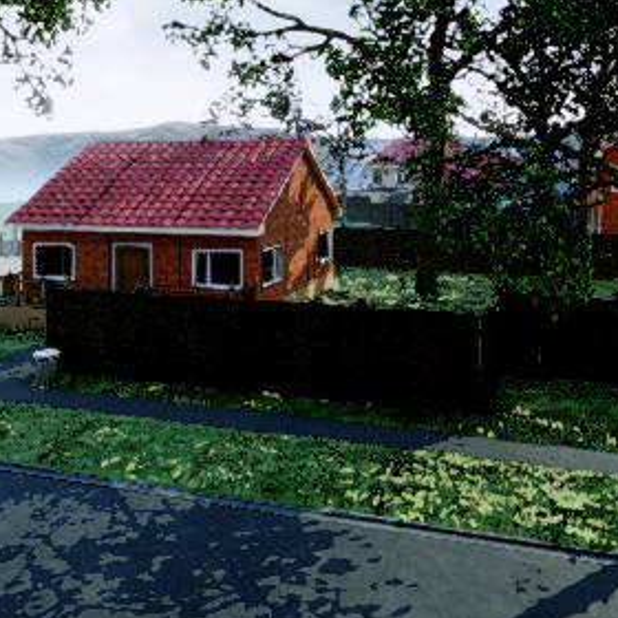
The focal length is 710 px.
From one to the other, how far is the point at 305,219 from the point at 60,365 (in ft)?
42.3

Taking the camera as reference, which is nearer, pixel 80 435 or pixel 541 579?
pixel 541 579

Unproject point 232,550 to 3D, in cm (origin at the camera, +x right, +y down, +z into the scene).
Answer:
(-120, 361, 1207)

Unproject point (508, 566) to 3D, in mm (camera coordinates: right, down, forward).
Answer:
(3013, 3702, 11646)

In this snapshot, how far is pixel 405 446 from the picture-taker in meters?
15.8

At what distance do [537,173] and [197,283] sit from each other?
57.1 feet

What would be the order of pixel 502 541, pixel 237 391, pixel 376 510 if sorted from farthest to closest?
pixel 237 391, pixel 376 510, pixel 502 541

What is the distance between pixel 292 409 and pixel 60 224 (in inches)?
539

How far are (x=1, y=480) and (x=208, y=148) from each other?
18.2m

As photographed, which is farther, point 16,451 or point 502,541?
point 16,451

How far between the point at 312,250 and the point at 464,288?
7852mm

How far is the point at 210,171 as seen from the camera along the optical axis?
27.9 m

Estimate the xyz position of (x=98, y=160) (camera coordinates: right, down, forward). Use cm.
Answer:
(-923, -667, 3017)

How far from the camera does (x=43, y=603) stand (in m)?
10.7

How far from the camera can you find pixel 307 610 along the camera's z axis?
10588 mm

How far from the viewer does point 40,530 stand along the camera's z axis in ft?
41.6

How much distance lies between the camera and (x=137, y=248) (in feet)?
87.3

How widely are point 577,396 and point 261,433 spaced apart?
311 inches

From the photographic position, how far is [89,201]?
27377mm

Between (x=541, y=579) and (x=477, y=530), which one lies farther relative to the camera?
(x=477, y=530)

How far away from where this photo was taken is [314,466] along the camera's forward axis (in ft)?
48.6

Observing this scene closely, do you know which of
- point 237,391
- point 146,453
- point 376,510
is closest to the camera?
point 376,510

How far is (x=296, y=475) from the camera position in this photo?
14620 mm
